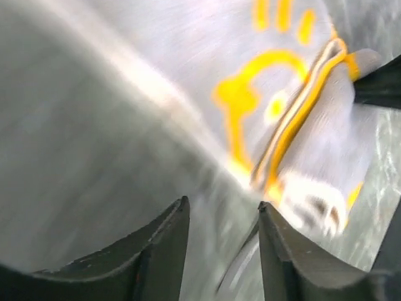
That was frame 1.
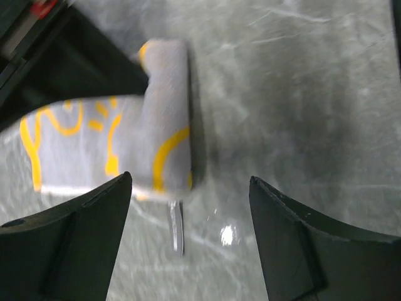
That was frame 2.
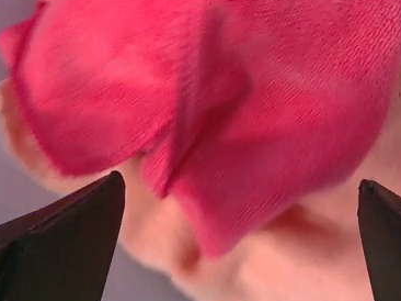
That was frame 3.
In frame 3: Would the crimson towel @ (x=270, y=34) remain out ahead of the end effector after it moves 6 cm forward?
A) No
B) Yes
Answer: A) No
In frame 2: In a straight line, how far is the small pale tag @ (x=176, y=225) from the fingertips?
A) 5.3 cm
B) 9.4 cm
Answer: B) 9.4 cm
